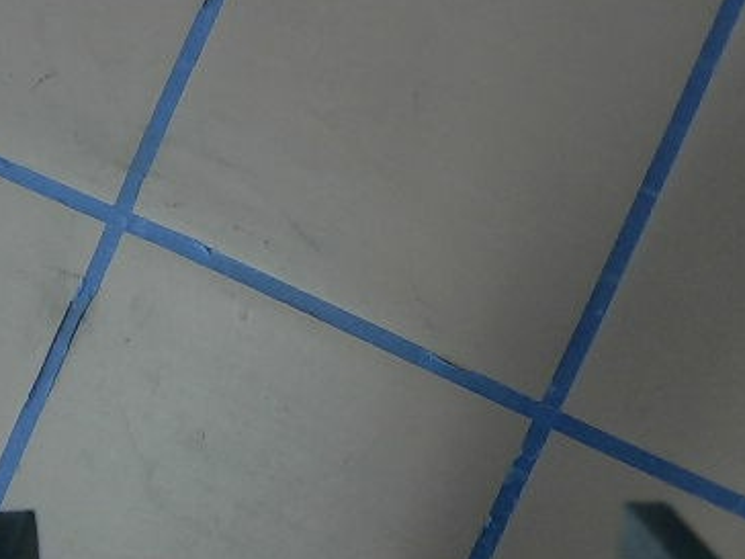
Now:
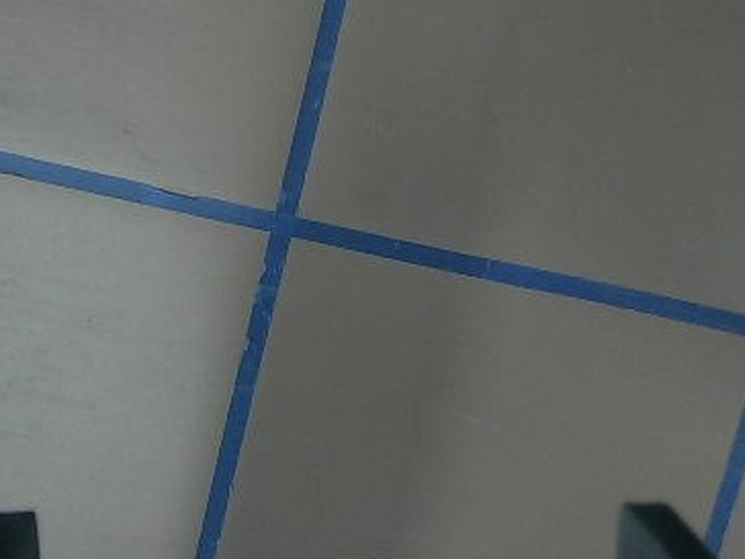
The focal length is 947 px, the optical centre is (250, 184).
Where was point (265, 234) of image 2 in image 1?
[527, 420]
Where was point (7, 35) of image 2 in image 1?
[332, 193]
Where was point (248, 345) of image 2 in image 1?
[490, 521]
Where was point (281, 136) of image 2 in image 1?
[560, 333]
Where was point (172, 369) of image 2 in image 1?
[413, 527]
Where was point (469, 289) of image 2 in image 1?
[717, 520]
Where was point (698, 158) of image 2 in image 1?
out of view
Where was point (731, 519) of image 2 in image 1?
out of view
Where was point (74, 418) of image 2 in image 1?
[312, 550]
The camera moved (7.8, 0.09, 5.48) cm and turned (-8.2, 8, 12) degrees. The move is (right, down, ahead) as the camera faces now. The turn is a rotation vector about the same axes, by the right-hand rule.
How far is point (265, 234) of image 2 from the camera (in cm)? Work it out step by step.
Same point in image 1: (527, 420)
Lens distortion: small
With the camera's turn undone = (527, 420) rotated by (8.2, -8, -12) degrees = (411, 230)
Parallax in x = 411 - 265 = 146 px
Pixels from centre = 411 - 250 = 161 px
Depth = (focal length × move right - pixels from centre × move ahead) / parallax = (947 × 7.8 - 161 × 5.48) / 146 = (7386.6 - 882.28) / 146 = 6504.32 / 146 = 44.6 cm
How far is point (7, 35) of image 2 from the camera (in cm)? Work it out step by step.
Same point in image 1: (332, 193)
Lens distortion: small
With the camera's turn undone = (332, 193) rotated by (8.2, -8, -12) degrees = (186, 54)
Parallax in x = 186 - 7 = 179 px
Pixels from centre = 186 - 250 = -64 px
Depth = (focal length × move right - pixels from centre × move ahead) / parallax = (947 × 7.8 - (-64) × 5.48) / 179 = (7386.6 - (-350.72)) / 179 = 7737.32 / 179 = 43.2 cm
